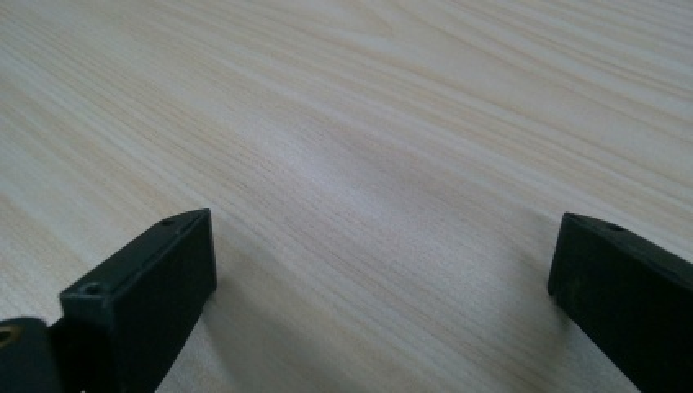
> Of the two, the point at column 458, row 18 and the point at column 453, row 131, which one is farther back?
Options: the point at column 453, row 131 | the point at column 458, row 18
the point at column 458, row 18
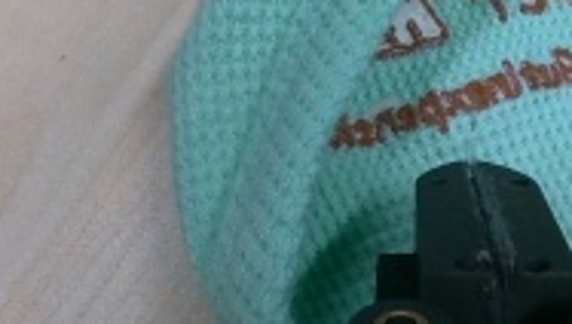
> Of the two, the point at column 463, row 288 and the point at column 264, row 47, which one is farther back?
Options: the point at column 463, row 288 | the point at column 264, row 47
the point at column 264, row 47
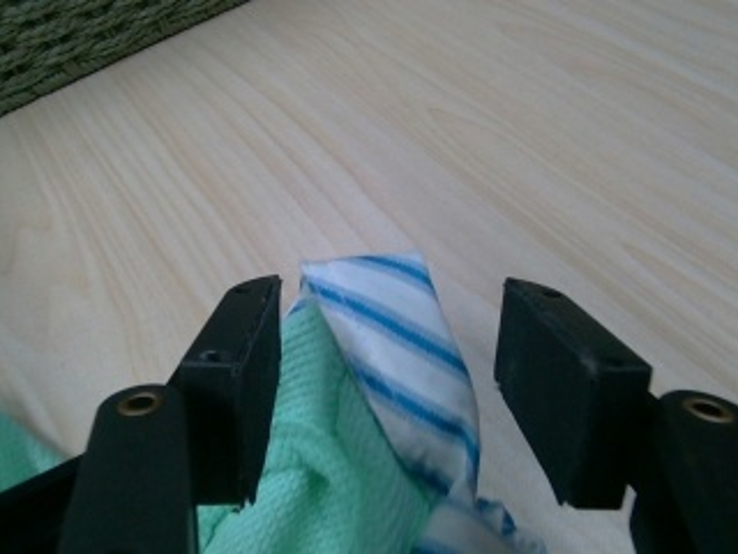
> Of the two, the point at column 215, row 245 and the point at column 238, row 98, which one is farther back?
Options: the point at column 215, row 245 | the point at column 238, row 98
the point at column 238, row 98
